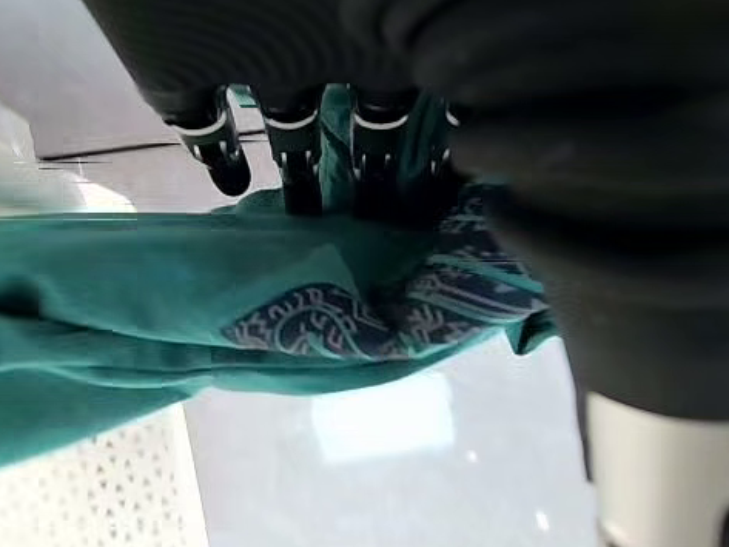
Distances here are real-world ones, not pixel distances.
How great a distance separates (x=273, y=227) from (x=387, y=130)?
0.141 feet

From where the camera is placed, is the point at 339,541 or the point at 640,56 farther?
the point at 339,541

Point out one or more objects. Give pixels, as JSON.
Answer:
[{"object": "cloth", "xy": [151, 302]}]

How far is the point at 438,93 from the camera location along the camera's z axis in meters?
0.074

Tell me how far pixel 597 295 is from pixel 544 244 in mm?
10

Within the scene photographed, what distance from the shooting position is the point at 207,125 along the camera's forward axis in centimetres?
11.9

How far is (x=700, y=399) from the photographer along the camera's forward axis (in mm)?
71

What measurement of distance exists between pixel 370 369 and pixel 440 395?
46.1 centimetres

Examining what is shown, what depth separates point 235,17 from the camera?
74 millimetres

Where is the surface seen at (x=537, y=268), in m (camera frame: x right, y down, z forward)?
(0.028, -0.001, 0.079)

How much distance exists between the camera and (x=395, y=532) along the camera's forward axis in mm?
573

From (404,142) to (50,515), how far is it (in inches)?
12.62

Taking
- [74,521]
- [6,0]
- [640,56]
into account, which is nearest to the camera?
[640,56]

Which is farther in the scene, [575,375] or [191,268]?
[191,268]

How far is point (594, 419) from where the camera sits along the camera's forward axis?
0.084 m

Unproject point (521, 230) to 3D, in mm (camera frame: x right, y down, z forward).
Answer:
(25, -7, 78)

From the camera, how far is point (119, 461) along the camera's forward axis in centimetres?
30.1

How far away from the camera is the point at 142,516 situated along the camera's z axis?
30.6 centimetres
